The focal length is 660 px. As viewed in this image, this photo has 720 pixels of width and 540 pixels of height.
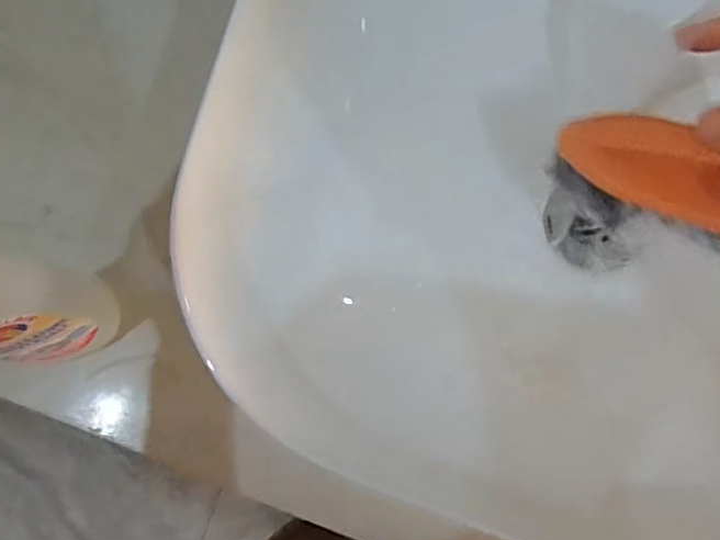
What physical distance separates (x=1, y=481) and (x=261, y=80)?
112.5 cm

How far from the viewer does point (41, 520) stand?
3.972ft

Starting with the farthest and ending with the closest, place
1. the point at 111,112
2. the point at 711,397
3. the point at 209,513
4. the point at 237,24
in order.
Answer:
the point at 209,513
the point at 111,112
the point at 711,397
the point at 237,24

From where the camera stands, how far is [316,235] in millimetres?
422

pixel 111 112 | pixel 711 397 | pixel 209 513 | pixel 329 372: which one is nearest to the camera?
pixel 329 372

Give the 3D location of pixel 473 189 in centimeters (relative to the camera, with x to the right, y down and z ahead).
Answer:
(7.6, -5.5, 46.9)

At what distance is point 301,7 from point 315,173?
9.8cm

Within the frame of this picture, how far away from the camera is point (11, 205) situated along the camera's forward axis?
1.592 ft

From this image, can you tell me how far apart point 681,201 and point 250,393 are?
250 millimetres

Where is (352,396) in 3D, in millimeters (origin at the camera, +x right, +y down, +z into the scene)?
(-6, 78, 409)

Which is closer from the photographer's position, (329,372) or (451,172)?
(329,372)

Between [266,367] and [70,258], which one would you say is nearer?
[266,367]

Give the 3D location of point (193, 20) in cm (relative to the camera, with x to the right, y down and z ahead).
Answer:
(-12.7, -18.8, 49.9)

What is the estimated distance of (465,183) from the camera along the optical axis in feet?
1.534

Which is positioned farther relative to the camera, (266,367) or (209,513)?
(209,513)

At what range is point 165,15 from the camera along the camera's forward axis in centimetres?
49.8

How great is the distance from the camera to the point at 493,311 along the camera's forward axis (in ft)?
1.510

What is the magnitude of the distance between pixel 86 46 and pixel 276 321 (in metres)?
0.276

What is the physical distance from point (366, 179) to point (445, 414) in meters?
0.161

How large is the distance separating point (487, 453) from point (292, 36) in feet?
0.921

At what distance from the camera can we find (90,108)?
1.629ft

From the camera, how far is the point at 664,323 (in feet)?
1.513

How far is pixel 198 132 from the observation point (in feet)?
1.174
